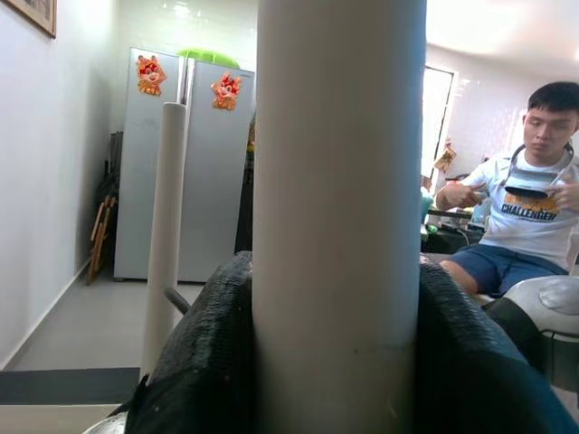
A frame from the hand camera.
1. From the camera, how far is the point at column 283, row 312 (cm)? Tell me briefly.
Somewhere near 6.4 cm.
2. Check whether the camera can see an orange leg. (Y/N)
N
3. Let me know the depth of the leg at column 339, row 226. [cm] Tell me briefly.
Estimated at 6.1 cm.
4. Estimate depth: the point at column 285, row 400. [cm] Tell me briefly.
Roughly 6.5 cm.
